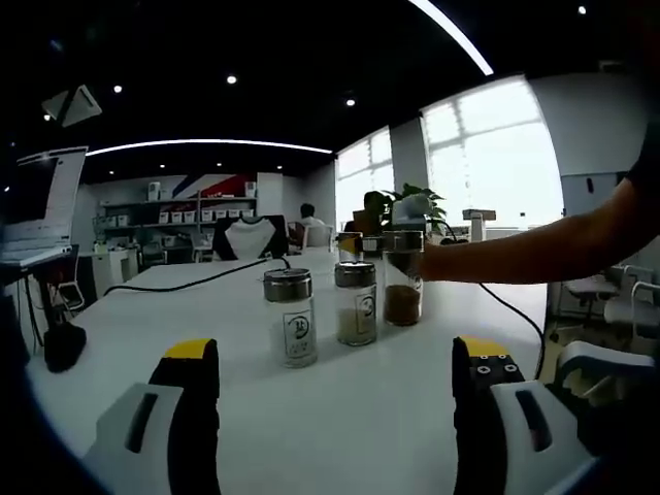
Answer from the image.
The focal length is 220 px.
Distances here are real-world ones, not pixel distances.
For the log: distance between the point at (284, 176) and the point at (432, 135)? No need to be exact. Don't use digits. Three hundred ninety-seven centimetres.
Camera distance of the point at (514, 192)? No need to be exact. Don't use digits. One hundred sixty-five centimetres.
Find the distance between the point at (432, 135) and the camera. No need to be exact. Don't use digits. Two hundred forty-seven centimetres.
